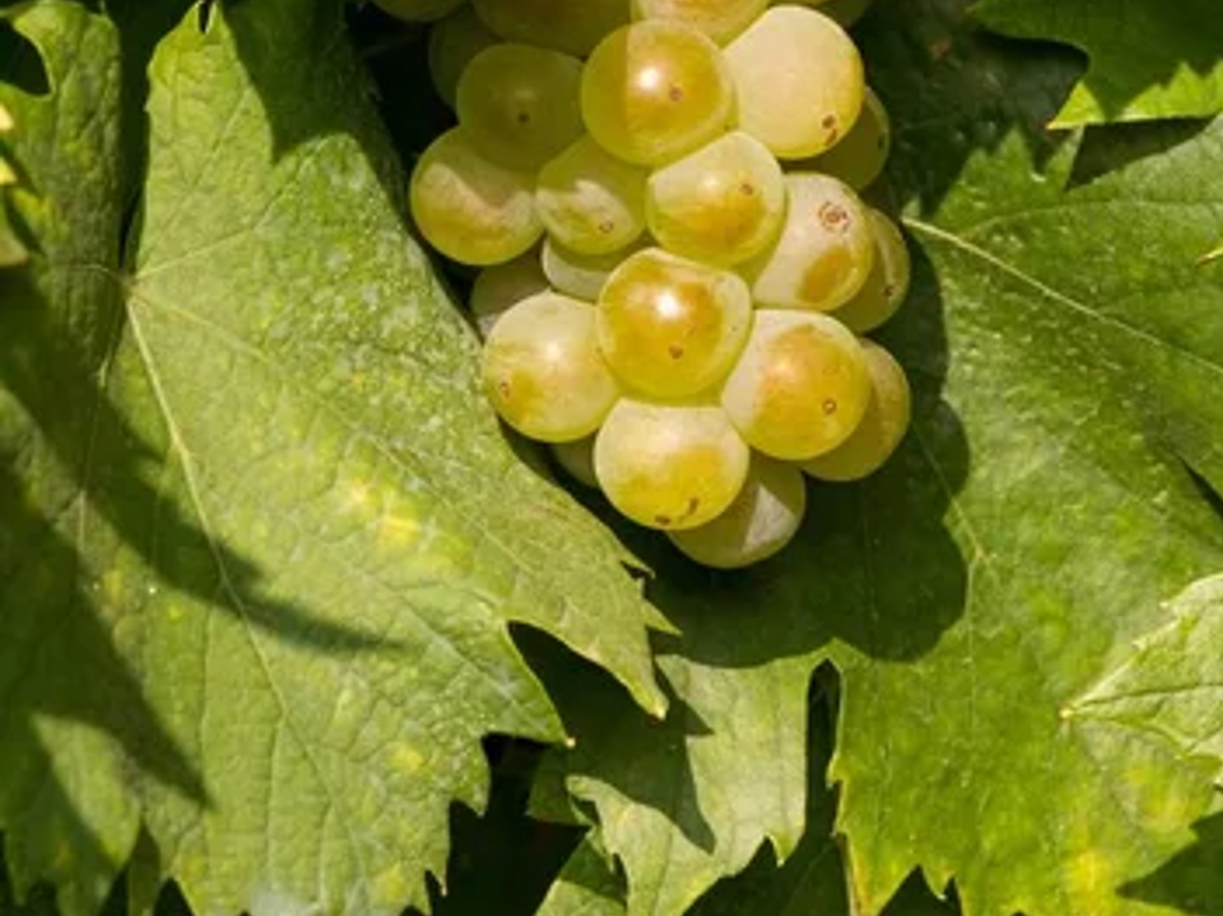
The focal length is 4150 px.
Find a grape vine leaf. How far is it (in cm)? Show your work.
Pixel: (1001, 517)
Endpoints: (876, 903), (1137, 130)
Apparent size = √((1137 - 876)² + (903 - 130)²) = 816 px
Physical size ≈ 9.0 cm
Distance = focal length · physical size / apparent size = 4150 · 9.0 / 816 = 45.8 cm
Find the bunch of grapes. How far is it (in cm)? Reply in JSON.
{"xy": [670, 74], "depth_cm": 42.2}
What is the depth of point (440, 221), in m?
0.431
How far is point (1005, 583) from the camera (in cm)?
46.0
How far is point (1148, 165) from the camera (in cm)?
45.9
